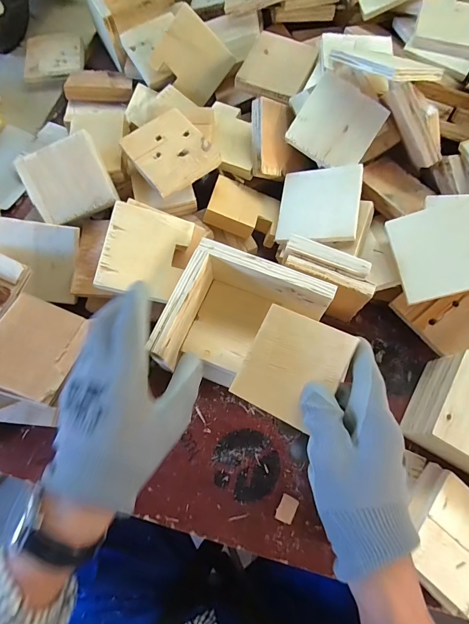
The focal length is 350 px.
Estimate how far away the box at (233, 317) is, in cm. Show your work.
Endpoints: (185, 269), (320, 320)
Actual size: about 14.7 cm
Apparent size = sqrt((320 - 185)^2 + (320 - 269)^2) = 144 px
Distance = focal length * actual size / apparent size = 350 * 14.7 / 144 = 35.7 cm
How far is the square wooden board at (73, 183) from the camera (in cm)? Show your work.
Endpoints: (54, 141), (89, 217)
Actual size: about 9.5 cm
Apparent size = sqrt((89 - 54)^2 + (217 - 141)^2) = 84 px
Distance = focal length * actual size / apparent size = 350 * 9.5 / 84 = 39.6 cm
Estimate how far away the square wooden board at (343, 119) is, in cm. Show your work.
Endpoints: (359, 89), (310, 159)
Actual size: about 10.1 cm
Apparent size = sqrt((359 - 310)^2 + (159 - 89)^2) = 85 px
Distance = focal length * actual size / apparent size = 350 * 10.1 / 85 = 41.6 cm
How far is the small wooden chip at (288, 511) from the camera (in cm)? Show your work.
Endpoints: (292, 496), (281, 522)
Actual size: about 2.9 cm
Apparent size = sqrt((292 - 281)^2 + (522 - 496)^2) = 28 px
Distance = focal length * actual size / apparent size = 350 * 2.9 / 28 = 36.2 cm
